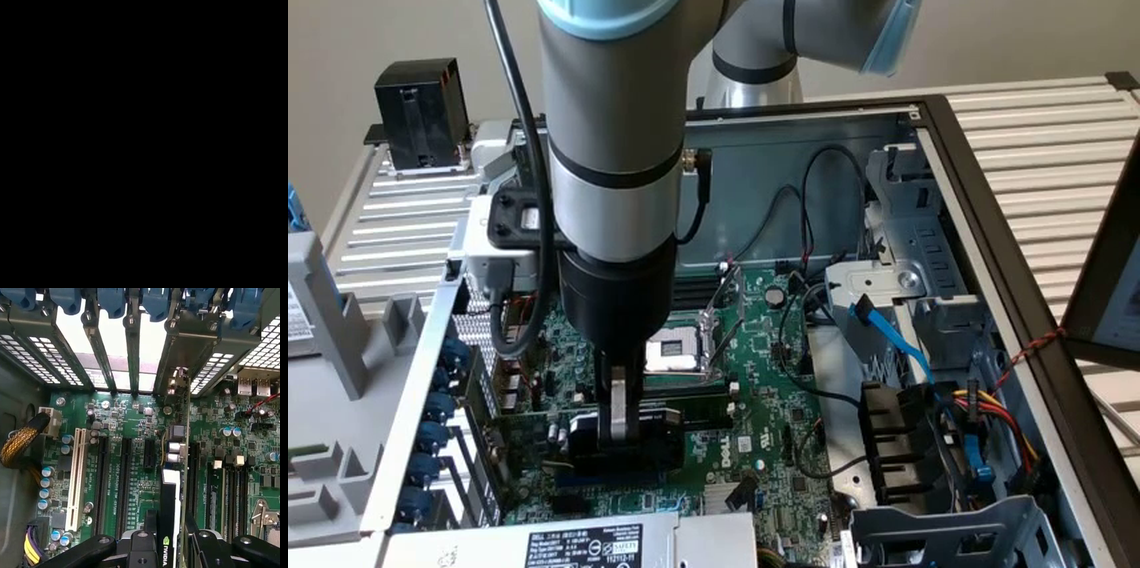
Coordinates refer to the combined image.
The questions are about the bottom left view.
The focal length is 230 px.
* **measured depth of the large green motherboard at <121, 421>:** 21.6 cm
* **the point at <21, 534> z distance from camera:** 18.9 cm
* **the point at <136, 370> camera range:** 16.4 cm
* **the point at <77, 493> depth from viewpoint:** 19.6 cm
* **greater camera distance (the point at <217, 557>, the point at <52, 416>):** the point at <52, 416>
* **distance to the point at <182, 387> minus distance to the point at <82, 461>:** -3.9 cm
